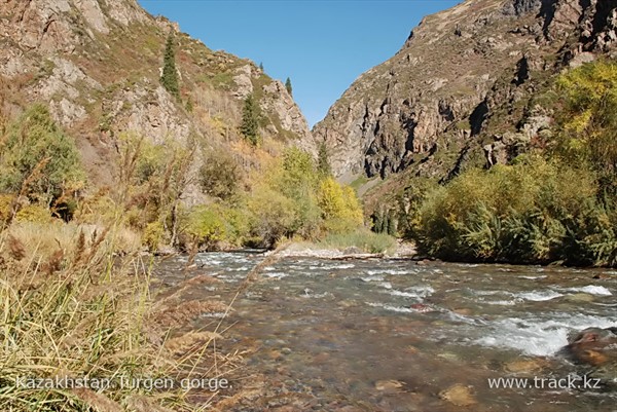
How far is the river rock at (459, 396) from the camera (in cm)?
457.4
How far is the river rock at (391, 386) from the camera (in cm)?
485.9
